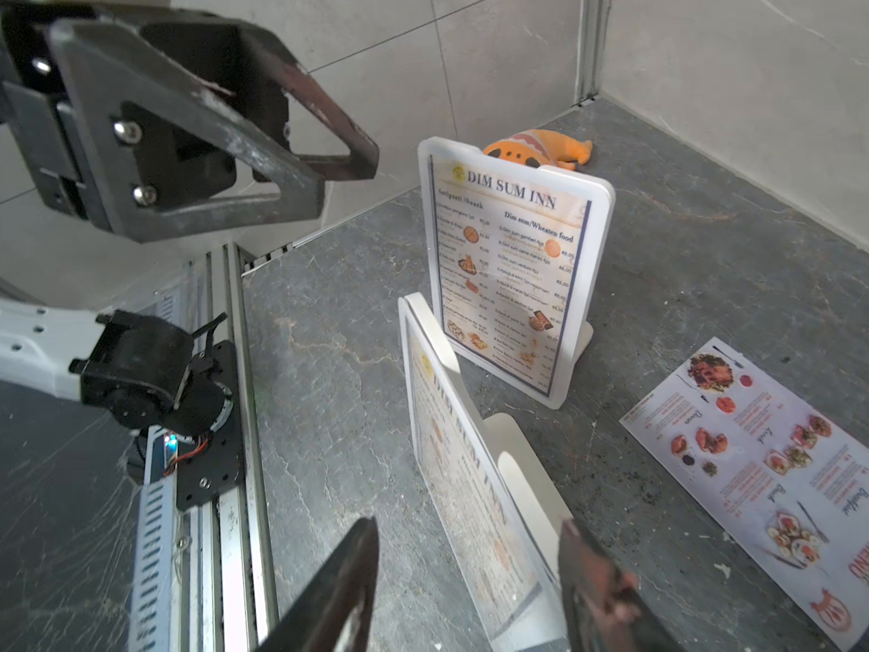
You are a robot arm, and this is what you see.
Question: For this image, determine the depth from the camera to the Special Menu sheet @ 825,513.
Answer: 0.295 meters.

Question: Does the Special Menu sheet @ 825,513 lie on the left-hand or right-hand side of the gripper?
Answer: Right.

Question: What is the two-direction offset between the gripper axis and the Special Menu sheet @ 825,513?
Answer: 0.282 meters right; 0.171 meters down.

